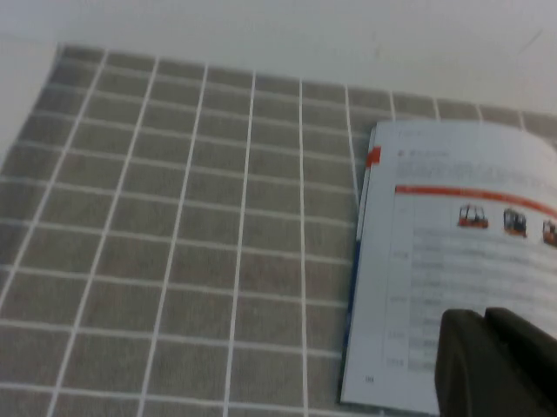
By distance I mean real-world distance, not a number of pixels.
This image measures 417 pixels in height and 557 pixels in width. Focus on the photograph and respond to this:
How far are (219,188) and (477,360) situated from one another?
14.88 inches

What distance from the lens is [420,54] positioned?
555 mm

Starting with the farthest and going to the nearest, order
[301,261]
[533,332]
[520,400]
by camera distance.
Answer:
[301,261] → [533,332] → [520,400]

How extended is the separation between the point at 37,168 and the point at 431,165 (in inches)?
13.34

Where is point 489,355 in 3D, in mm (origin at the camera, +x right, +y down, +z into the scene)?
(36, 23, 88)

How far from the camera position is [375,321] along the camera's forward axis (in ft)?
1.255

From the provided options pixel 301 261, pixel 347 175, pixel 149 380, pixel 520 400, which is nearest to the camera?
pixel 520 400

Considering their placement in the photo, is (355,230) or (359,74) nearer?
(355,230)

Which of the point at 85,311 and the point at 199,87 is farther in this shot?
the point at 199,87

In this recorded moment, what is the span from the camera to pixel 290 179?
1.565 feet

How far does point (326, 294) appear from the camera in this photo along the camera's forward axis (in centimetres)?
40.1

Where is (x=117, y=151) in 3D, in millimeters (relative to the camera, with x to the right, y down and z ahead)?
(-138, -56, 462)

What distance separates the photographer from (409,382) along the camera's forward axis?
34.6 centimetres

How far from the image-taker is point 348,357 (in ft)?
1.202

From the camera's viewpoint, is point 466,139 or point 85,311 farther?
point 466,139

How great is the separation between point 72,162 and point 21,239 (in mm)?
85

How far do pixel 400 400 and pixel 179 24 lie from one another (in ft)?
1.319

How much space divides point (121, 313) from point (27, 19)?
13.18 inches

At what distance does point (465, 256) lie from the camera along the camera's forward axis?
40.6cm

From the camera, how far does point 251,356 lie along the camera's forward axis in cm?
35.8

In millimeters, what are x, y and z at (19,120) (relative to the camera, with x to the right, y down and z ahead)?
(-225, -84, 466)

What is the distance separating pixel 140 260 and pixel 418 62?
0.363 meters

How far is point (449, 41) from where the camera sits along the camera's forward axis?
1.776 ft
